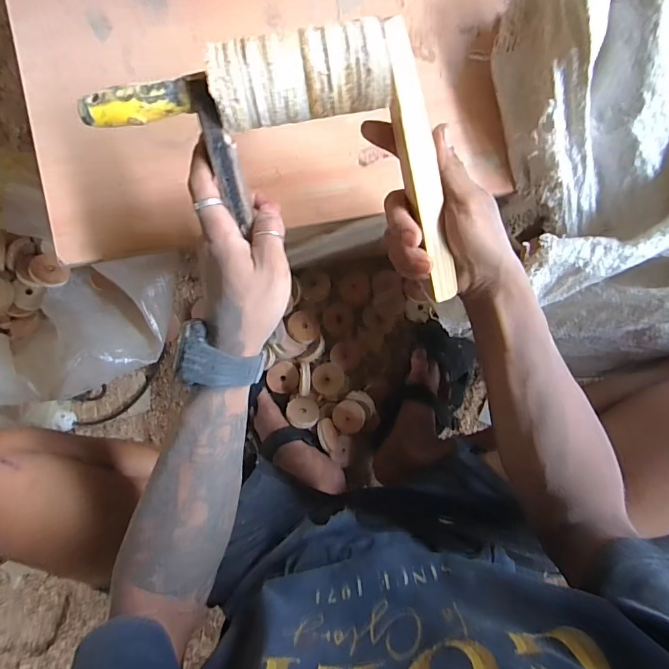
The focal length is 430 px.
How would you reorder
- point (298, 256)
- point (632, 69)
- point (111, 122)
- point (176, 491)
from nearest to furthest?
point (111, 122) → point (176, 491) → point (632, 69) → point (298, 256)

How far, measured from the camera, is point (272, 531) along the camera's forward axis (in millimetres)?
494

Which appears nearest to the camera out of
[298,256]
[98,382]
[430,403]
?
[298,256]

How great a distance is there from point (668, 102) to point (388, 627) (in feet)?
1.52

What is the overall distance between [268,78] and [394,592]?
375 mm

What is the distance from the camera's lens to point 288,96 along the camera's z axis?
10.40 inches

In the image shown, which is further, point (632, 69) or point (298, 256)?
point (298, 256)

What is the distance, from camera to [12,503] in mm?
403

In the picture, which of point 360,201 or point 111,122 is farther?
point 360,201

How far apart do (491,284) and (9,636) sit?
1.04 meters

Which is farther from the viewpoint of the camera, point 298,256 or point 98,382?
point 98,382

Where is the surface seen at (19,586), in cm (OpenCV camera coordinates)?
(-56.5, 45.1, 76.8)

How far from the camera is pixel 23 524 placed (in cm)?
40.5

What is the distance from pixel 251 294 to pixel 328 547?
279mm

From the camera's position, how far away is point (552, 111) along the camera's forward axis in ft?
1.18

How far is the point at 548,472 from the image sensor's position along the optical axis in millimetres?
345

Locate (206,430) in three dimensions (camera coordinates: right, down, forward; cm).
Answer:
(-9.3, 7.0, 31.2)

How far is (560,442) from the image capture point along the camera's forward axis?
338mm

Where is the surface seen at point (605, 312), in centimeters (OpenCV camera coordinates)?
(25.9, -2.1, 40.9)

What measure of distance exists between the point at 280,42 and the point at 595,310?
0.36 meters

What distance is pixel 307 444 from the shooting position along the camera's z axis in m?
0.64

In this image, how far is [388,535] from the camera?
430 millimetres

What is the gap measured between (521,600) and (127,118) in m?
0.42
